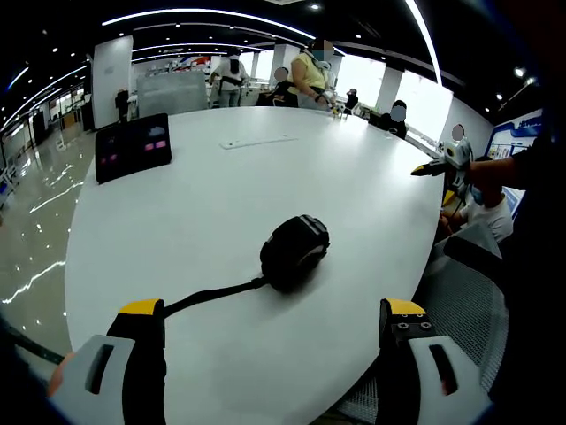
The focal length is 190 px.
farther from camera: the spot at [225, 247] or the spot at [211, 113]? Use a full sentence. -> Out of the spot at [225, 247] and the spot at [211, 113], the one further from the camera is the spot at [211, 113].
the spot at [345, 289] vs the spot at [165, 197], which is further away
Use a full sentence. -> Between the spot at [345, 289] and the spot at [165, 197], the object deeper in the scene is the spot at [165, 197].
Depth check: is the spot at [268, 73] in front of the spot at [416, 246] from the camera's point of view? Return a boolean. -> False
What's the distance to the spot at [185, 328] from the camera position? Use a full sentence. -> The spot at [185, 328] has a depth from the camera of 17.0 cm.
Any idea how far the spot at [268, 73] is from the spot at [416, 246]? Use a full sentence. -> The straight-line distance between the spot at [268, 73] and the spot at [416, 246] is 736.1 cm.
